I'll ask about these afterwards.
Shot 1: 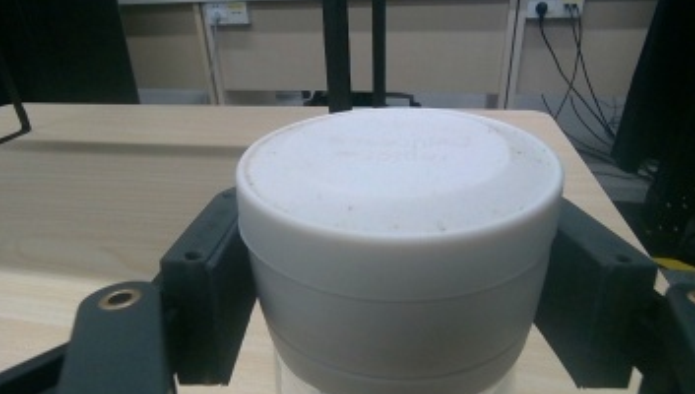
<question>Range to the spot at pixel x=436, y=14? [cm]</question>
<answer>141.2</answer>
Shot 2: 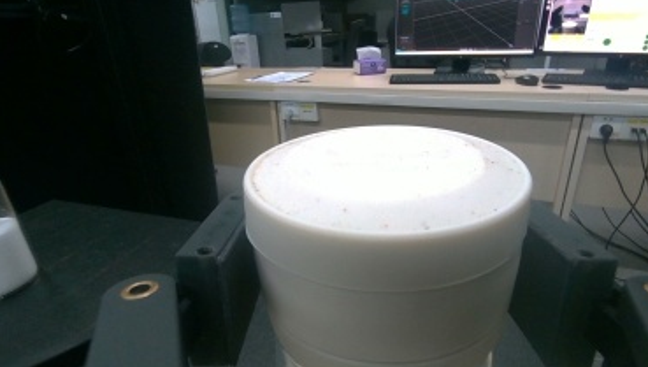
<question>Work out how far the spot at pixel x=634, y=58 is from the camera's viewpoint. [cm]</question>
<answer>131.7</answer>
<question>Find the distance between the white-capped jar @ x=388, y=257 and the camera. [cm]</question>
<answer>5.3</answer>
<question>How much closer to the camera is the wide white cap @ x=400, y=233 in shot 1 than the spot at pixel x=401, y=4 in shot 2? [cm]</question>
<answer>150.6</answer>
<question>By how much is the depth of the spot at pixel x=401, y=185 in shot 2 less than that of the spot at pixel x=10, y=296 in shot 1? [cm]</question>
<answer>19.5</answer>
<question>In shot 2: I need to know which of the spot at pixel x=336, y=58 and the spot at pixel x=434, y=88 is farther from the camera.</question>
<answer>spot at pixel x=336, y=58</answer>
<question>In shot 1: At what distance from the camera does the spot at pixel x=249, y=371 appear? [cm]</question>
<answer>20.4</answer>
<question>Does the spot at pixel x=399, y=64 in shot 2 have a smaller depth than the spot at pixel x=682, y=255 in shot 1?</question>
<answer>No</answer>
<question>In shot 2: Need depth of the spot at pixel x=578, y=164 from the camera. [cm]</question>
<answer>123.7</answer>
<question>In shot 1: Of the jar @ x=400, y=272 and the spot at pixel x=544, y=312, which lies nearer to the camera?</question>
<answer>jar @ x=400, y=272</answer>
